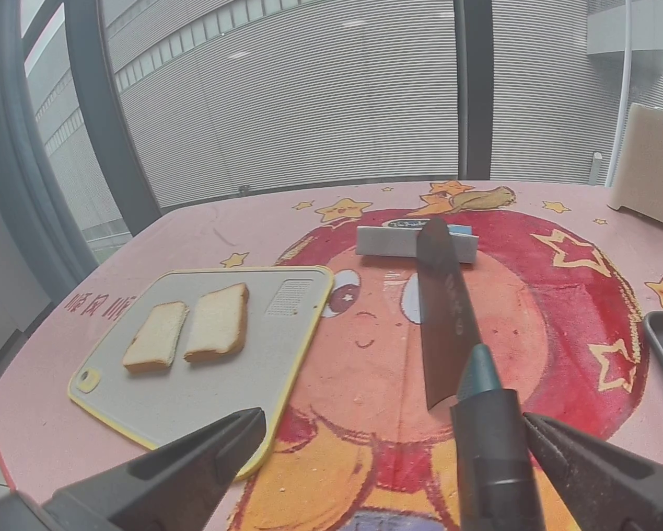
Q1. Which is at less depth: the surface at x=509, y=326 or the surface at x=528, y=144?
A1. surface at x=509, y=326

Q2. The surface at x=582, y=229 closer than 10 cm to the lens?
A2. No.

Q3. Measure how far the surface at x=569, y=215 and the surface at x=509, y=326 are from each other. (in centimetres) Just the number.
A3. 24.1

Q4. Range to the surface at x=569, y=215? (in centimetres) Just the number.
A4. 27.3

